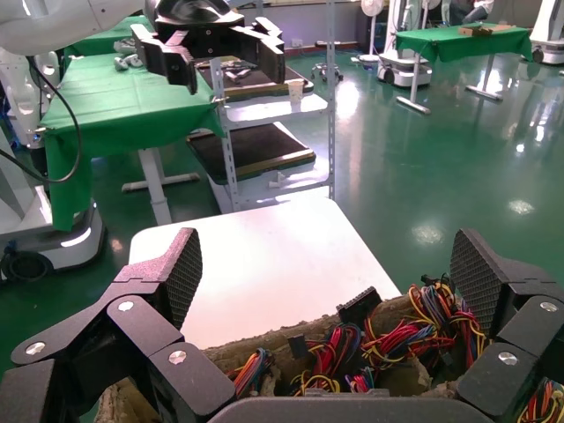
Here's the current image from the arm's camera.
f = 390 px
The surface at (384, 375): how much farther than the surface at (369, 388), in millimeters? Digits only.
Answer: 56
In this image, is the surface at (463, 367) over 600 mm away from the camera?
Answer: no
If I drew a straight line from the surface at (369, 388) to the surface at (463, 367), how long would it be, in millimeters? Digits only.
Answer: 109
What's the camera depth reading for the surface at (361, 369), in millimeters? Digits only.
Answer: 373
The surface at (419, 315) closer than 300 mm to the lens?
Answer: no
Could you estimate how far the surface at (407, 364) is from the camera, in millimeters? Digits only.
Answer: 396
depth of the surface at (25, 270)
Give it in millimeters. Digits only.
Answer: 1791
